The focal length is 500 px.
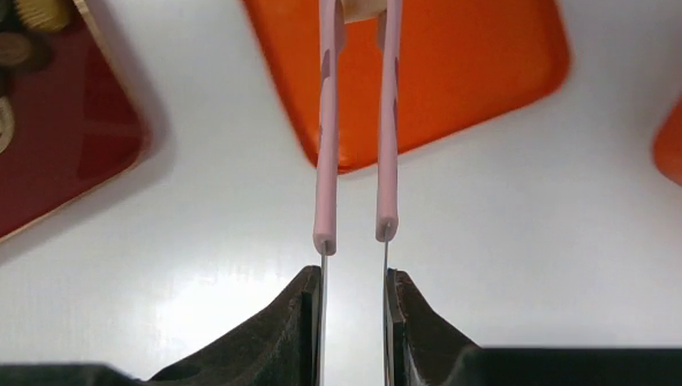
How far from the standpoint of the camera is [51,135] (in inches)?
14.51

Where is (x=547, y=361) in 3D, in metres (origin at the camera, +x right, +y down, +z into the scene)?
(0.014, 0.012, 0.033)

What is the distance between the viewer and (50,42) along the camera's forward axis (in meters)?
0.361

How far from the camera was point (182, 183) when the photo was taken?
363 millimetres

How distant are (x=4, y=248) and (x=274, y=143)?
8.64 inches

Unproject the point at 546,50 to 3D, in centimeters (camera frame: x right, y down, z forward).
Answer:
(13.4, -9.3, 32.2)

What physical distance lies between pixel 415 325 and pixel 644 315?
0.317m

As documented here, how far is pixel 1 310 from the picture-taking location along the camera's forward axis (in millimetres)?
390

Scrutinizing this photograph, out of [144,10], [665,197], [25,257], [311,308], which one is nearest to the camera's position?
[311,308]

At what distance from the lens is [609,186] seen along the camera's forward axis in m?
0.328

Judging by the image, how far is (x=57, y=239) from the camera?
378 millimetres

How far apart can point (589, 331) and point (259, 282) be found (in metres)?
0.239

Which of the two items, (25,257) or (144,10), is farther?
(25,257)

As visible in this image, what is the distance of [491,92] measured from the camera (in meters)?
0.330

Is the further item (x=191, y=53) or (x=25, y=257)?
(x=25, y=257)

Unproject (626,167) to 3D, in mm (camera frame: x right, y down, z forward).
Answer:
(193, -17, 325)

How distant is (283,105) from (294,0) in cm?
6.8

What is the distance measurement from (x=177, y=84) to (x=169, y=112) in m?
0.020

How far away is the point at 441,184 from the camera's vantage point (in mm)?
341

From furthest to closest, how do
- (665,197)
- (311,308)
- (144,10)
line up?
(144,10) > (665,197) > (311,308)

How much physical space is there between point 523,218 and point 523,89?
0.087 metres

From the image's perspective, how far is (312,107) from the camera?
1.130ft
